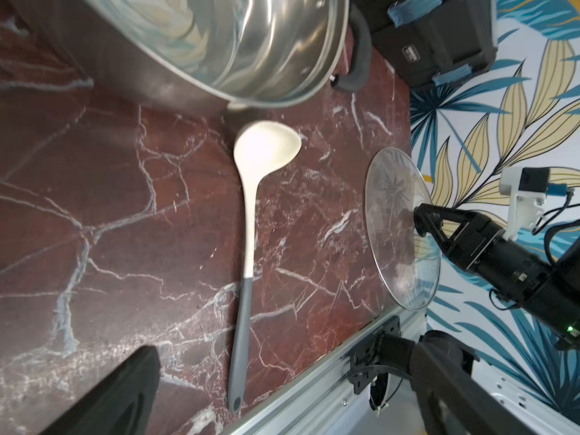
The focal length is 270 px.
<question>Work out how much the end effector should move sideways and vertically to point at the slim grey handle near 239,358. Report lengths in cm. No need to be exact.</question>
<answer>Left: 5 centimeters and down: 17 centimeters</answer>
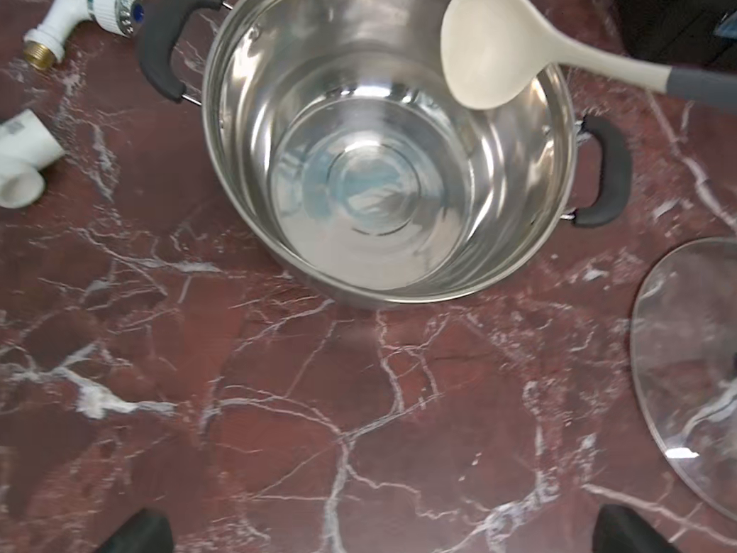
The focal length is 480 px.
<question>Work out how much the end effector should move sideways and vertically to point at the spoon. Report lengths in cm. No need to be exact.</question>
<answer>Right: 8 centimeters and up: 6 centimeters</answer>
